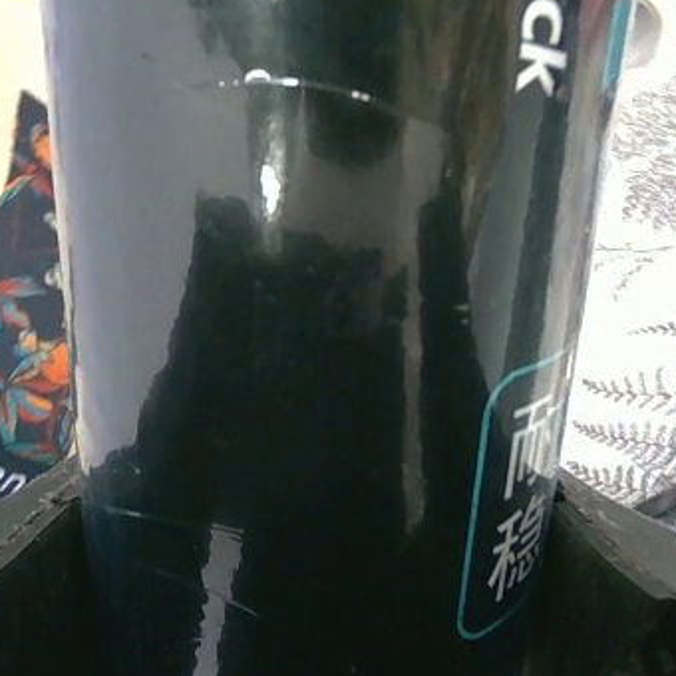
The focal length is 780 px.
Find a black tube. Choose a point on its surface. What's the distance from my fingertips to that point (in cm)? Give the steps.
Where the fingertips would meet: at (313, 444), depth ≈ 14.9 cm
Black tube: at (335, 72), depth ≈ 6.6 cm
Forward = object depth - fingertip depth = 6.6 - 14.9 = -8.3 cm
Right of the fingertips ≈ 0.3 cm
Down from the fingertips ≈ -4.2 cm
Straight-line distance = sqrt(forward^2 + right^2 + down^2) = sqrt((-8.3)^2 + 0.3^2 + (-4.2)^2) = 9.3 cm
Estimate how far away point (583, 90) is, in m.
0.075
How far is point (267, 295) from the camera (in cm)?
7.2
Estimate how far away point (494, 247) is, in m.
0.074
